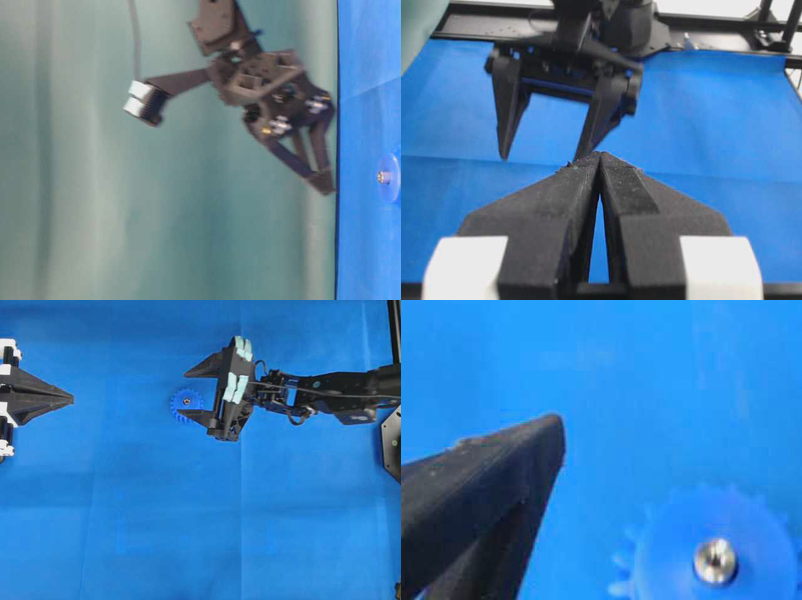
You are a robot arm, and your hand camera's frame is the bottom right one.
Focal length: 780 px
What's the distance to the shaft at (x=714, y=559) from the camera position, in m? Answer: The shaft at (x=714, y=559) sits about 0.224 meters away.
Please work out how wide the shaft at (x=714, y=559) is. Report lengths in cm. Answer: About 1.2 centimeters, judging by the image.
